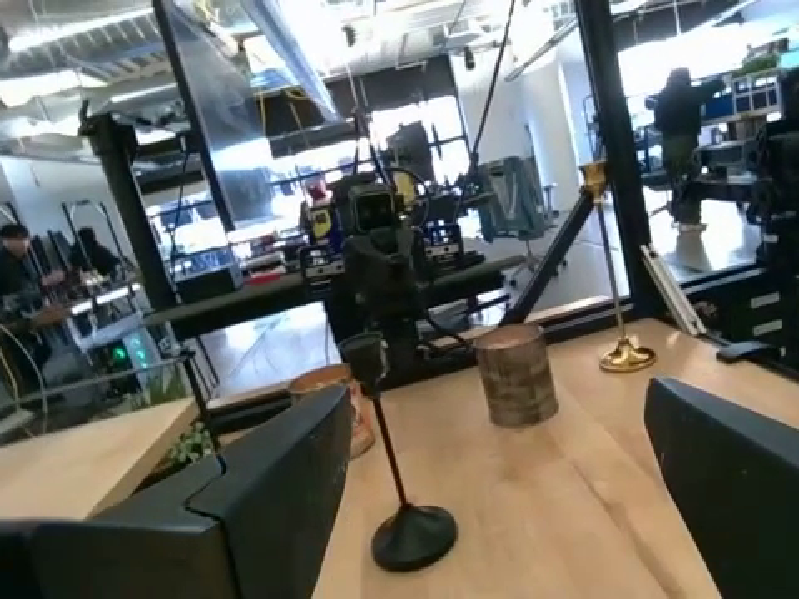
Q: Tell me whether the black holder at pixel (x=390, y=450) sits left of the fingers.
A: yes
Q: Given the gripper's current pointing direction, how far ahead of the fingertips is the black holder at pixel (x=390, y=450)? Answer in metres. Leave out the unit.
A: 0.249
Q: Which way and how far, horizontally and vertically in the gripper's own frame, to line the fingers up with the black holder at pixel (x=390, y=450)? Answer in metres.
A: left: 0.051 / down: 0.186
